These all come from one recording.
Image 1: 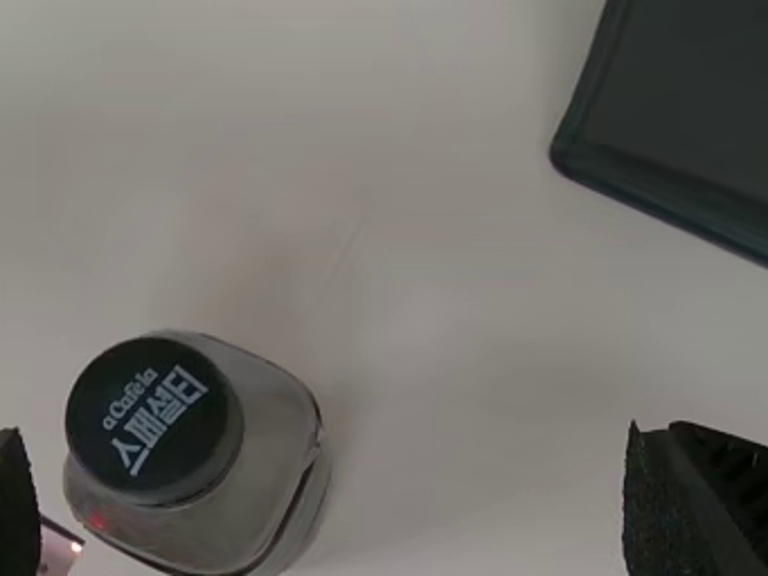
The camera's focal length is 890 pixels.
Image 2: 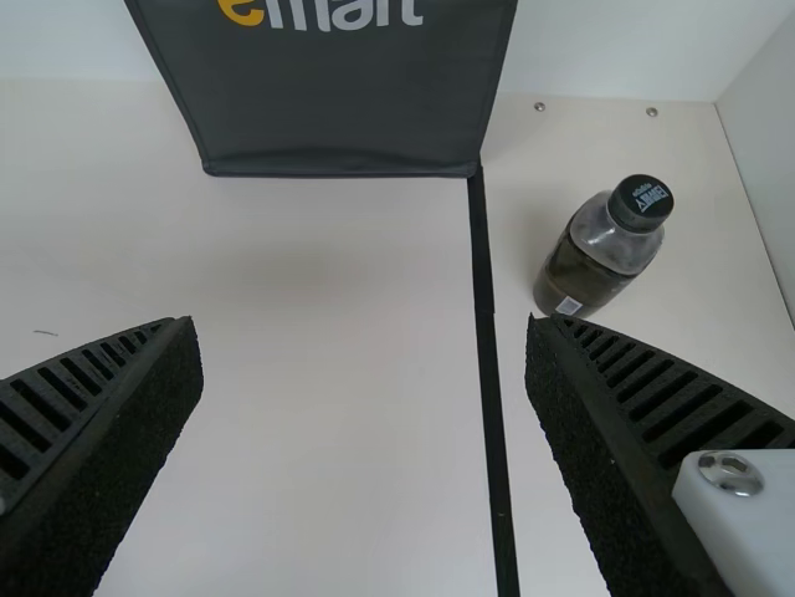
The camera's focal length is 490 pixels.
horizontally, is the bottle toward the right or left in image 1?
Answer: Left
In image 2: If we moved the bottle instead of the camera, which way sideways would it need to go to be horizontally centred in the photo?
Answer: Left
